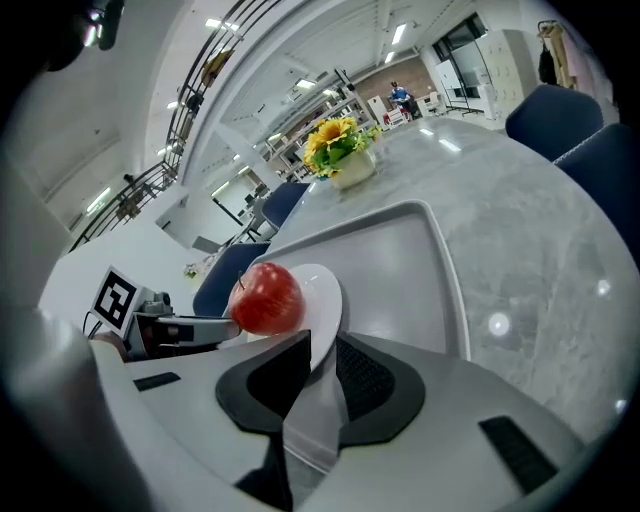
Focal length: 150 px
If you stretched a string from pixel (x=301, y=195) straight to pixel (x=443, y=163), how long would it be (cm)? 66.1 centimeters
What is the true 3D distance from pixel (x=282, y=299) to pixel (x=404, y=177) (cm)? 31.3 centimeters
Okay, pixel (x=404, y=177) versus pixel (x=282, y=299): which one's closer to the camera? pixel (x=282, y=299)
Less than 10 centimeters between the lens and pixel (x=443, y=163)? no
between pixel (x=424, y=225) and pixel (x=236, y=268) which is further from camera pixel (x=236, y=268)
Of pixel (x=306, y=277) and pixel (x=301, y=195), which is a longer way from the camera? pixel (x=301, y=195)
How long would a straight line from pixel (x=424, y=225) to pixel (x=236, y=268) be (cm)? 53.0 centimeters
